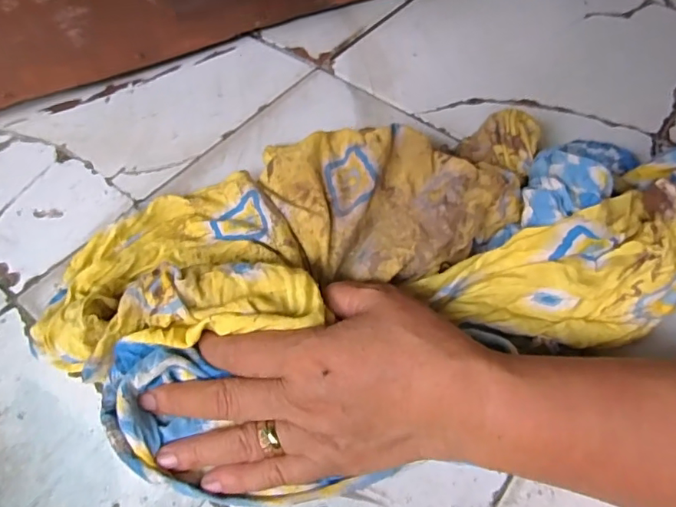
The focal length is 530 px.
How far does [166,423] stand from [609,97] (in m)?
0.43

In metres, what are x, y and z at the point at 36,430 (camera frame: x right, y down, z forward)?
(-0.168, 0.099, 0.298)

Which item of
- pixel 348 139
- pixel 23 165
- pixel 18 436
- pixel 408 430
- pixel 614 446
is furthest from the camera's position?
pixel 23 165

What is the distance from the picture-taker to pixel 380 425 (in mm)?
255

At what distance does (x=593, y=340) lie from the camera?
29.5 centimetres

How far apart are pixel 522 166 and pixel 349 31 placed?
0.772ft

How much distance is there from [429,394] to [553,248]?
12.3cm

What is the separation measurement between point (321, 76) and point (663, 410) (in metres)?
0.36

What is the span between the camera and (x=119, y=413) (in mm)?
269

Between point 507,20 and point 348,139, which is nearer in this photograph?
point 348,139

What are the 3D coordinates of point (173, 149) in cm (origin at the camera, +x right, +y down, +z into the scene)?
(-12.9, -8.2, 41.6)

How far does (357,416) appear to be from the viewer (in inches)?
9.98

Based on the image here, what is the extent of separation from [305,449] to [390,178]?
0.614 ft

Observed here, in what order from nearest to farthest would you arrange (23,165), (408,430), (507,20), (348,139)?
(408,430)
(348,139)
(23,165)
(507,20)

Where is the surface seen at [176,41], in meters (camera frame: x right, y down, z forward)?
(-0.142, -0.188, 0.465)

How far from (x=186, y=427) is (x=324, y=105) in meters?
0.28

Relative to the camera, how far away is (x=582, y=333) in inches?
11.65

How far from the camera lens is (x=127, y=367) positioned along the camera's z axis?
0.28m

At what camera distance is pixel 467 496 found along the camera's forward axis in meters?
0.27

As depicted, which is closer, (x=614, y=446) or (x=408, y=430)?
(x=614, y=446)

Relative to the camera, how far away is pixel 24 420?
30.1cm

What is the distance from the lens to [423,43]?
0.49m
